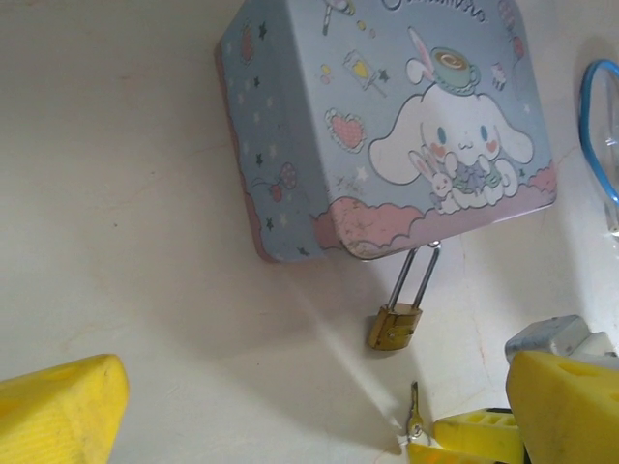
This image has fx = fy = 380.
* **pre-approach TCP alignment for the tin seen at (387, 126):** 3 centimeters to the right, then 4 centimeters up.
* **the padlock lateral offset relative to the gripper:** 5 centimeters to the right.
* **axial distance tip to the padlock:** 11 centimeters.
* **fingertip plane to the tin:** 9 centimeters.
